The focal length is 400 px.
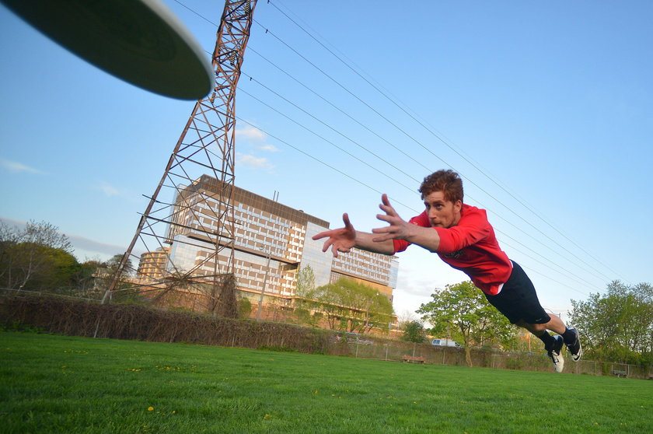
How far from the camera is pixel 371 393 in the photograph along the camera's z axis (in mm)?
8344

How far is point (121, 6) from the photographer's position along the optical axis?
4.41 ft

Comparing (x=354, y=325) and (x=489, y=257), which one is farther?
(x=354, y=325)

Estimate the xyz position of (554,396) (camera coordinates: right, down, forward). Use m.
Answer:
(6.40, 5.03, 11.15)

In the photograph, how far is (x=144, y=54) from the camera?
159 cm

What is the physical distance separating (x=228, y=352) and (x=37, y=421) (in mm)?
15182

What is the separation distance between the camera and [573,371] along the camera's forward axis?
124 feet

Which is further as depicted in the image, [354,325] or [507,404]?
[354,325]

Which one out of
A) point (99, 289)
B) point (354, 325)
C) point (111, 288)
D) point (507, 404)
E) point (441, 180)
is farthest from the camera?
point (354, 325)

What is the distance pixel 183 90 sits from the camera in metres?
1.76

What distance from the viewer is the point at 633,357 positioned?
39.7m

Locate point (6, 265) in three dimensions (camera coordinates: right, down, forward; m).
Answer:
(-24.81, 3.77, 30.83)

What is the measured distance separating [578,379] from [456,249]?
2727cm

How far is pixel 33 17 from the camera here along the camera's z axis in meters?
1.39

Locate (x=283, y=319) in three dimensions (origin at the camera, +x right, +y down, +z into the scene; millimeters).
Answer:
(-4410, 10450, 40625)

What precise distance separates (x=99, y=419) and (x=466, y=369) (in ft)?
92.1

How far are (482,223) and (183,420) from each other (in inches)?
150

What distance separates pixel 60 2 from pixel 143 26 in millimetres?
271

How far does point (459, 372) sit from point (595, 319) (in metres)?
28.2

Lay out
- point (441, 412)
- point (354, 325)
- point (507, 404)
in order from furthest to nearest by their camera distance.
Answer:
point (354, 325), point (507, 404), point (441, 412)

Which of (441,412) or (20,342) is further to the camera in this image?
(20,342)

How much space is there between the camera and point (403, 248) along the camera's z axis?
11.0ft

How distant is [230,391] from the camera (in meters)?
6.59
